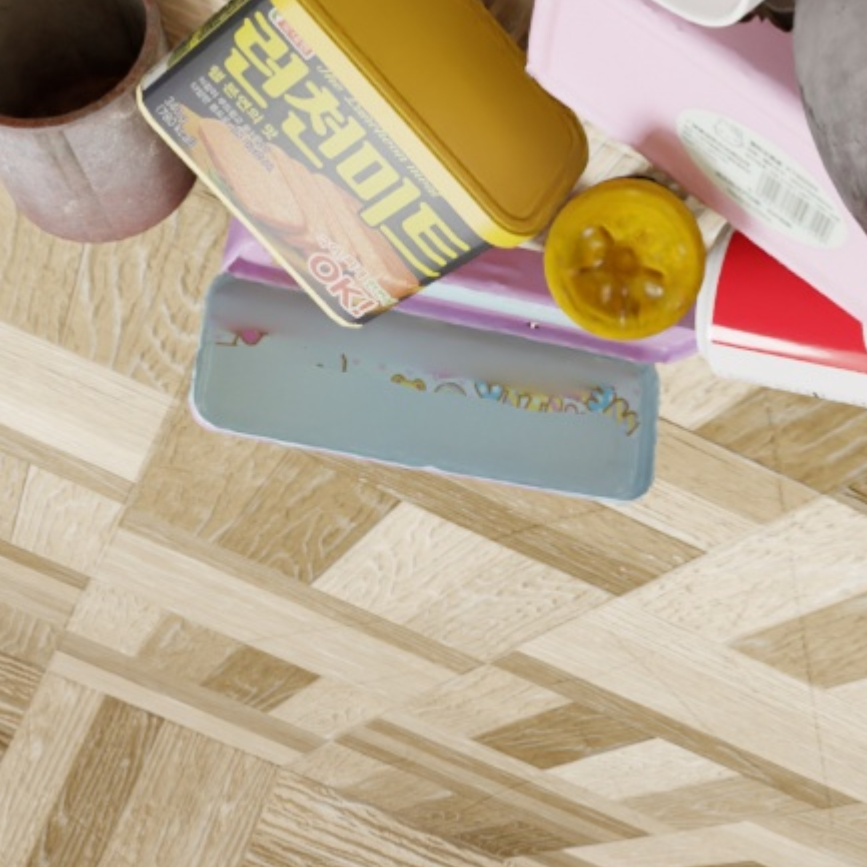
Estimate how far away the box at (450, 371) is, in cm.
78.8
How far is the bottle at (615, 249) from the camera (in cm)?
68.1
